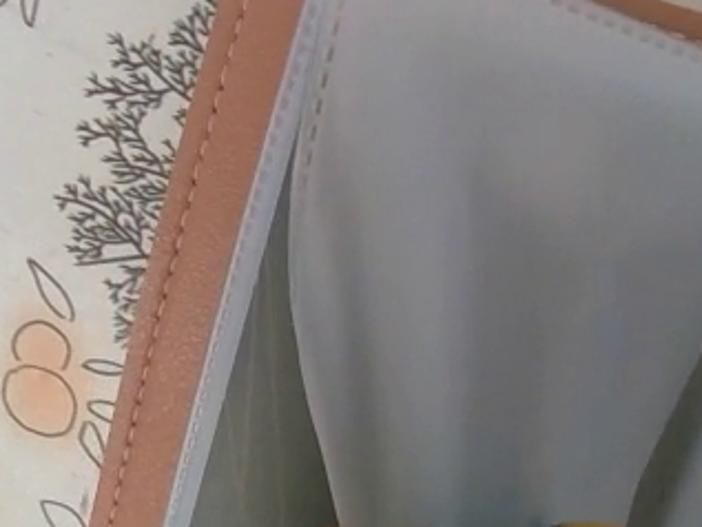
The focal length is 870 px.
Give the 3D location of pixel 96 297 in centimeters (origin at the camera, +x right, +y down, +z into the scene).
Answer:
(-3.3, 0.4, 12.0)

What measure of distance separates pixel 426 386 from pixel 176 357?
0.04 meters

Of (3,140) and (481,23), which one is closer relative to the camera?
(481,23)

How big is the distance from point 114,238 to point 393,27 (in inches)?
1.93

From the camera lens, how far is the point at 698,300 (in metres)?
0.09

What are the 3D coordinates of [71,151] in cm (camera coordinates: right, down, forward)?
(-3.6, -1.4, 11.7)

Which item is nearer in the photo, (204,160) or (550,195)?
(550,195)

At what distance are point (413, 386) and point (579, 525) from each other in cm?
2.2

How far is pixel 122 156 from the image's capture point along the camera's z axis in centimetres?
11.5

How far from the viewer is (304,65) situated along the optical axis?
103mm

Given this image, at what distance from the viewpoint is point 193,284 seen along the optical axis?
113 mm

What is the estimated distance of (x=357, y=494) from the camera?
0.09 metres

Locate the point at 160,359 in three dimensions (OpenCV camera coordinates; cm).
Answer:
(-2.4, 1.2, 11.5)

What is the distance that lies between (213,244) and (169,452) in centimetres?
2.8

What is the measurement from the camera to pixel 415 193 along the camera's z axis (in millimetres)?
88

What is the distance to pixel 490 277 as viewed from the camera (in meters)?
0.09

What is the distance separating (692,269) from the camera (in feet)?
0.30

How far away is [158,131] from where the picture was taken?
0.11m

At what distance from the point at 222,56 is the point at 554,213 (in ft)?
0.15

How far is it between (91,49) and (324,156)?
41 mm
